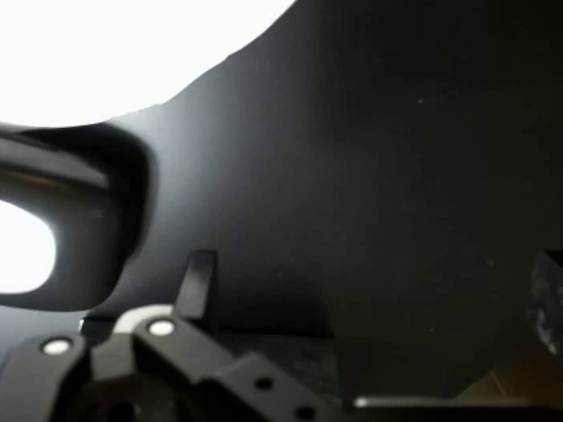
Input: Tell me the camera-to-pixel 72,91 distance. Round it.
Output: I'd say 19 cm.
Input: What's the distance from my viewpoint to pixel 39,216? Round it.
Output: I'd estimate 18 cm.
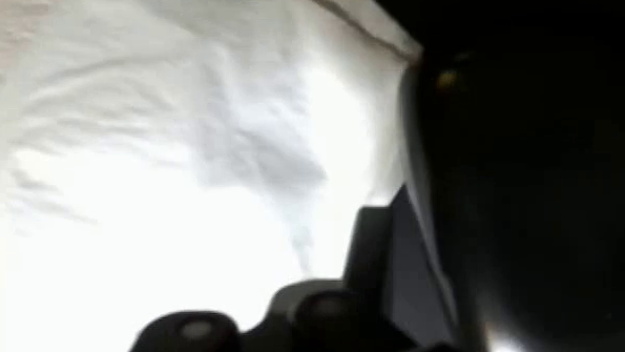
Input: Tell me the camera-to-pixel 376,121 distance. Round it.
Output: I'd say 18 cm.
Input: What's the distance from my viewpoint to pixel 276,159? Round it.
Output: I'd estimate 18 cm.
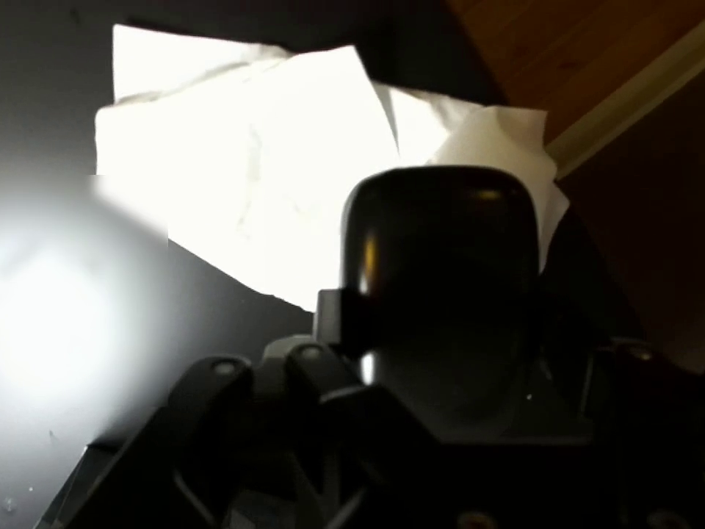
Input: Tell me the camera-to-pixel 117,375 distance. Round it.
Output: I'd say 25 cm.
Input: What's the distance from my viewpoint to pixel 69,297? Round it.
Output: I'd estimate 24 cm.
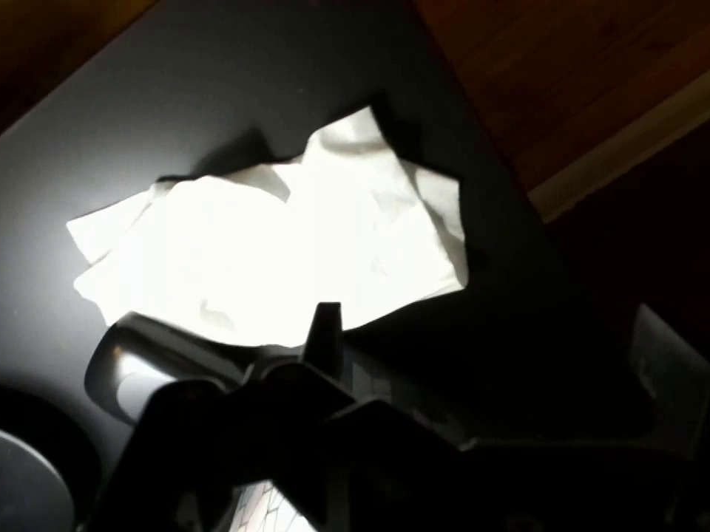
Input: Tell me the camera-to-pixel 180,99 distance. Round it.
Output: I'd say 27 cm.
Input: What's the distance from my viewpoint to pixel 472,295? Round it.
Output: I'd estimate 31 cm.
